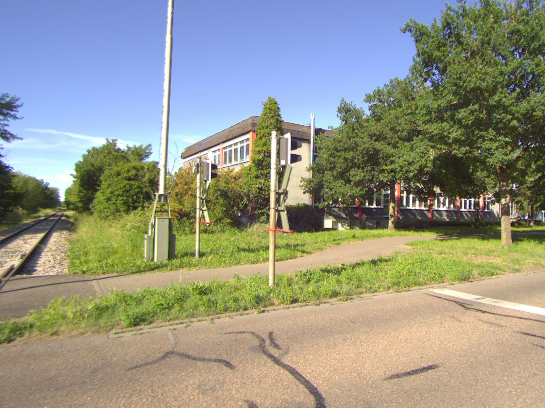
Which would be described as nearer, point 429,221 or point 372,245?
point 372,245

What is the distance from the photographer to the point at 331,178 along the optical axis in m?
23.3

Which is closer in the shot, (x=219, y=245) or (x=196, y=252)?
(x=196, y=252)

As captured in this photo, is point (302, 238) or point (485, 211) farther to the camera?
point (485, 211)

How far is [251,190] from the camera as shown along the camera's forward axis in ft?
60.8

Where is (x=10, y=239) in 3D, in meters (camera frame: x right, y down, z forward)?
(-12.16, 1.61, 15.92)

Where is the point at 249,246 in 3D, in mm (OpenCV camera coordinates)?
(-818, 1463, 12047)

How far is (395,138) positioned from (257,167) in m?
8.05

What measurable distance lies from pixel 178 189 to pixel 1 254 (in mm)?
10851

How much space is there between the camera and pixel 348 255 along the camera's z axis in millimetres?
11277

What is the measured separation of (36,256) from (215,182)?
9059mm

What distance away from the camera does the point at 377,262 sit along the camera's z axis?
27.0 ft

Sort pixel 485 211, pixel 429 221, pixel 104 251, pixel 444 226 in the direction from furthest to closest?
pixel 485 211, pixel 429 221, pixel 444 226, pixel 104 251

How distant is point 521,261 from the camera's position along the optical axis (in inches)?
419

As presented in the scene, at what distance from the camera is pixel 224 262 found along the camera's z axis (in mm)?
9282

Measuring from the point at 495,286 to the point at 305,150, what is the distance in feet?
77.9

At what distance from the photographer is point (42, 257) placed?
10609 millimetres

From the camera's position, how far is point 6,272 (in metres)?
8.16

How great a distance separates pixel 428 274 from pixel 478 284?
101 cm

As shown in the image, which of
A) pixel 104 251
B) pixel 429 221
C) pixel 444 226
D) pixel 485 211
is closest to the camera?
pixel 104 251

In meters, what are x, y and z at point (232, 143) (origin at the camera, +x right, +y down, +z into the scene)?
(-3.60, -5.15, 30.08)

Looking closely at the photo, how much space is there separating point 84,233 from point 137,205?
29.0ft

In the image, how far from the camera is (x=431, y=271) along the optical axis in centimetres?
773
